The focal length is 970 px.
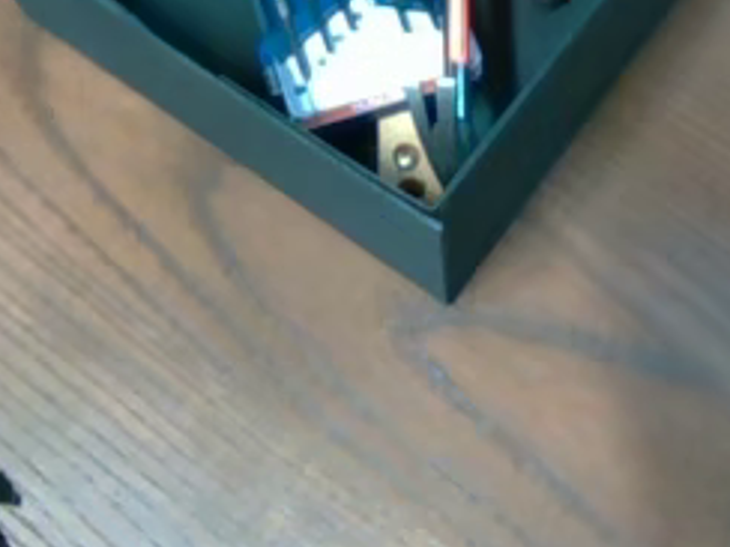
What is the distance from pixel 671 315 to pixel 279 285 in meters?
0.139

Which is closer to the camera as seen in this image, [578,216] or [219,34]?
[578,216]

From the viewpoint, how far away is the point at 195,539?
1.072ft

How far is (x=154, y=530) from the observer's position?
1.079ft

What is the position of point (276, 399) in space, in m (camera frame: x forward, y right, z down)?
(0.339, -0.029, 0.043)

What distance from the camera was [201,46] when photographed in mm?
381

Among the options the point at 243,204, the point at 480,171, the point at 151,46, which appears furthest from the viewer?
the point at 243,204

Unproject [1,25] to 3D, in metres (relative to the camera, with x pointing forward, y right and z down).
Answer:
(0.396, -0.142, -0.099)

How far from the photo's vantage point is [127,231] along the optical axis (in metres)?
0.364

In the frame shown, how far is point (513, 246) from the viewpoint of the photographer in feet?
1.142

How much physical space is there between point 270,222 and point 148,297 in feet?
0.165

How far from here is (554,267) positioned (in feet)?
1.129

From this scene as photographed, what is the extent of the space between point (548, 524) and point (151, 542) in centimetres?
12.9

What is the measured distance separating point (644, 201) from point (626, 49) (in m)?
0.058

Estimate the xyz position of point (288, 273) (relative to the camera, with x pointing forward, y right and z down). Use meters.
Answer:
(0.353, -0.026, 0.000)

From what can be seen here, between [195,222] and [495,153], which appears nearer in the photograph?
[495,153]

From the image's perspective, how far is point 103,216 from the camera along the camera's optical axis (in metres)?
0.366

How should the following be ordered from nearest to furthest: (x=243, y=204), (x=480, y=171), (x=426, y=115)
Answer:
(x=480, y=171) < (x=426, y=115) < (x=243, y=204)

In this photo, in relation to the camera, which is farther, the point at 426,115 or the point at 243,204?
the point at 243,204

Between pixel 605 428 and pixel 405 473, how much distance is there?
0.227 feet

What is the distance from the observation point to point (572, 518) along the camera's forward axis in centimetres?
31.7

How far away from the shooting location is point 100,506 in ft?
1.093

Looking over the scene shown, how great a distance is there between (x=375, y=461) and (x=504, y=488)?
4.4cm
